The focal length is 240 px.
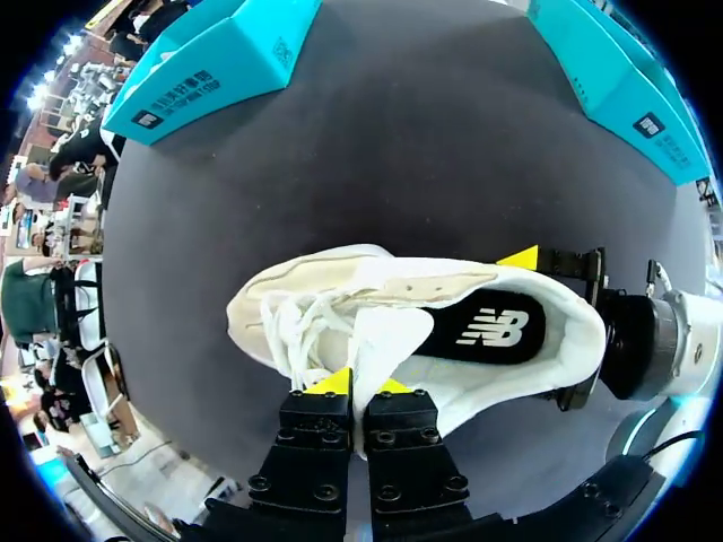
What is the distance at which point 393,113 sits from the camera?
0.207m

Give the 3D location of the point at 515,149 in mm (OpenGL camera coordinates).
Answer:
(162, 132, -183)

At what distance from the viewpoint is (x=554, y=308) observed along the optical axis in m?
0.132

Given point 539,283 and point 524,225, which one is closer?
point 539,283

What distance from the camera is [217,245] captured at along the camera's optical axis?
25.2 centimetres

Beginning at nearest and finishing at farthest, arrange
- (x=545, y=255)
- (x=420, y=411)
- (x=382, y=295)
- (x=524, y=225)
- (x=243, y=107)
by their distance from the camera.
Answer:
(x=420, y=411) → (x=382, y=295) → (x=545, y=255) → (x=524, y=225) → (x=243, y=107)

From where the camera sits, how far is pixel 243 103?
0.798 ft

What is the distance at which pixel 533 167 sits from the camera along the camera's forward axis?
0.590ft

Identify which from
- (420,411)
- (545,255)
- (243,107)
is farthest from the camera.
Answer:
(243,107)

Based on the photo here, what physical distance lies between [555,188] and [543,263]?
0.109m

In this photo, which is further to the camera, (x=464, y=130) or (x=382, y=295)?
(x=464, y=130)

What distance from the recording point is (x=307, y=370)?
134 millimetres

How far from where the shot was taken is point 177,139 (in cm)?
27.3

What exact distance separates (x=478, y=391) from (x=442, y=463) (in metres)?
0.091

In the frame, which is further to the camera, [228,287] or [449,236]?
[228,287]

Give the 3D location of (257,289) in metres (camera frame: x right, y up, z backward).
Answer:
(-0.078, -0.010, -0.171)

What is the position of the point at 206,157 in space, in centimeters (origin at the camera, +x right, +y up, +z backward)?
(-21.7, 16.9, -25.6)

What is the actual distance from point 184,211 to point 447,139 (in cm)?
34.6

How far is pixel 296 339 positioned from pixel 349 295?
0.043 meters

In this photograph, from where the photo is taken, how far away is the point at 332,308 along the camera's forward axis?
0.424 feet

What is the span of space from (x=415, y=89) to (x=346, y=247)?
0.197 m

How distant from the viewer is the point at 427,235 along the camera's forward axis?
0.206 metres

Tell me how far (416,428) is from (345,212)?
0.191 metres
